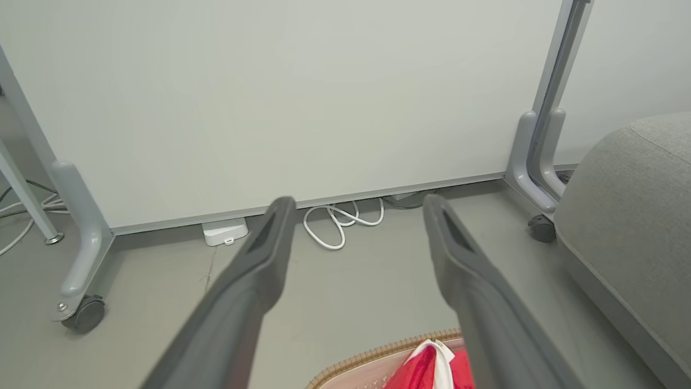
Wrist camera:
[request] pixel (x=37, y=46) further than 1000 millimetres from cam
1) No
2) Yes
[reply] 1)
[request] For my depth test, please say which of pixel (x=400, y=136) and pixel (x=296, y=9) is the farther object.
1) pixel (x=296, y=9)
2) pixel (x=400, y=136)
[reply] 2)
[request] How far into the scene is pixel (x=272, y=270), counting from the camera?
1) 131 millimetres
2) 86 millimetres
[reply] 2)
